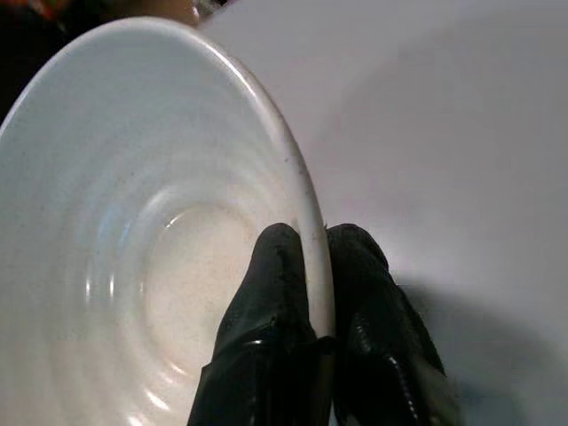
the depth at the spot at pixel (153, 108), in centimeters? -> About 13.0 cm.
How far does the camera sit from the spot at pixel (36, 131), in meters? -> About 0.145 m.
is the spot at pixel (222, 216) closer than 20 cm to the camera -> Yes.
